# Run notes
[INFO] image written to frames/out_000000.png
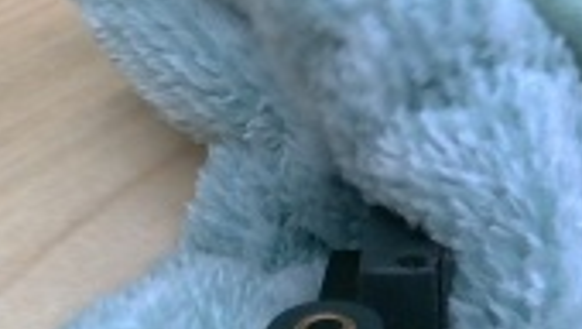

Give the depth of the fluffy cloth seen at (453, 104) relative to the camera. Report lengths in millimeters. 80mm
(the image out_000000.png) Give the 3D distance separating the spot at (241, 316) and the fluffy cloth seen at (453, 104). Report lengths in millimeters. 40mm
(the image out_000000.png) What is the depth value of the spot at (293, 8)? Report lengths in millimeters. 86mm
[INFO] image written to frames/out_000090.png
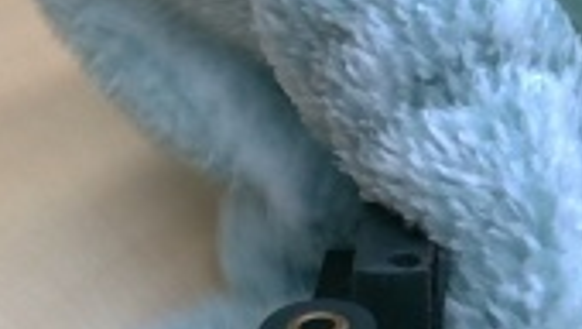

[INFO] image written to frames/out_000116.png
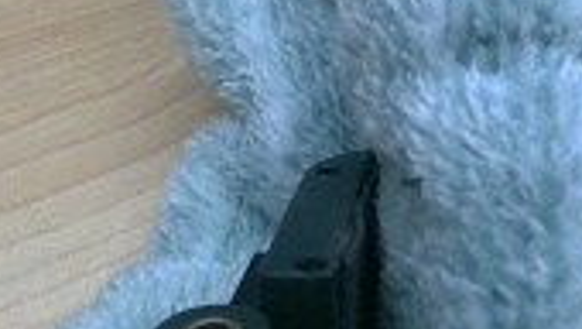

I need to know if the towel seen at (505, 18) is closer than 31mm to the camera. No
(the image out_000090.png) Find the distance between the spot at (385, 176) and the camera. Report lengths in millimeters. 84mm
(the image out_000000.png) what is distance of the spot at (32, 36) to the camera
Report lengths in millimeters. 154mm
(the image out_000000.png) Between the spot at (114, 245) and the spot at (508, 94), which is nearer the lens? The spot at (508, 94)
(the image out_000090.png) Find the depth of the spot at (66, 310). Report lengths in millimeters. 131mm
